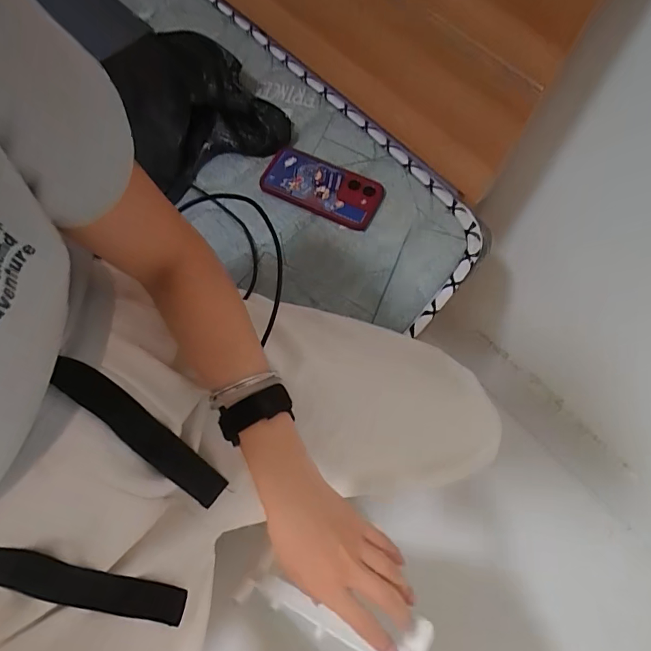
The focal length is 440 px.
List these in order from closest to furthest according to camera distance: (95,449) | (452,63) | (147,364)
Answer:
(95,449) < (147,364) < (452,63)

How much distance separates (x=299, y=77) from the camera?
2.202 ft

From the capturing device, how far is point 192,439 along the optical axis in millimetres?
424

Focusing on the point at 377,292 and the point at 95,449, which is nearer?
the point at 95,449

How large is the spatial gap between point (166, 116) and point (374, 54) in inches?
12.03

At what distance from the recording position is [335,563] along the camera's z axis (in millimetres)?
338

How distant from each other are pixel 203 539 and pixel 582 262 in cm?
78.0

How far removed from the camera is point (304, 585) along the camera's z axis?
33.7cm

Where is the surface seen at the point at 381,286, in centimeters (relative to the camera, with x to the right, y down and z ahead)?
(7.3, -5.0, 56.4)

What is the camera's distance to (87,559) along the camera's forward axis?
1.187ft

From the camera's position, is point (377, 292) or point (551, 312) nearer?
point (377, 292)

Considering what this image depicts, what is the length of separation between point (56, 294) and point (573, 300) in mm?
883

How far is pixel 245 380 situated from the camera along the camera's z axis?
1.117 feet

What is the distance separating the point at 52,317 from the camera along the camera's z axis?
0.260 meters

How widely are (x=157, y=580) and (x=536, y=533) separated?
2.245 feet

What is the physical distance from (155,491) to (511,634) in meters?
0.725

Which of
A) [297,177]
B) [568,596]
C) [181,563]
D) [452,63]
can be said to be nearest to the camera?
[181,563]

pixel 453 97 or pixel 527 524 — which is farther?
pixel 527 524

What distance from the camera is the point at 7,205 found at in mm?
204

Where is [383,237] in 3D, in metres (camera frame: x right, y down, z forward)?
(0.078, -0.119, 0.591)

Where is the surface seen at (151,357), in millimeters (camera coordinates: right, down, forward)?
(-151, 28, 378)

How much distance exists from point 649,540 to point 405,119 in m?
0.905

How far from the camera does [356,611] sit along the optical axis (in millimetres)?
336
